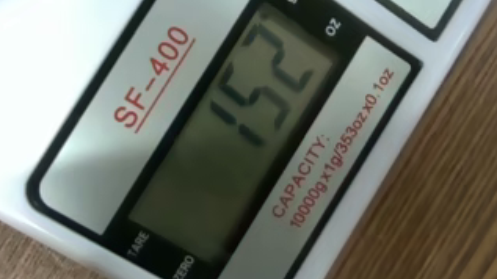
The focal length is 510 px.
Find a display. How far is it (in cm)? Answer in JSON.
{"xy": [259, 101], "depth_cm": 10.5}
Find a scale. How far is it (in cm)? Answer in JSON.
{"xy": [159, 88], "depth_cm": 10.1}
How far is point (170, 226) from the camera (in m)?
0.103
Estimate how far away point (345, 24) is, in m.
0.107
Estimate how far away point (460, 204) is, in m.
0.130
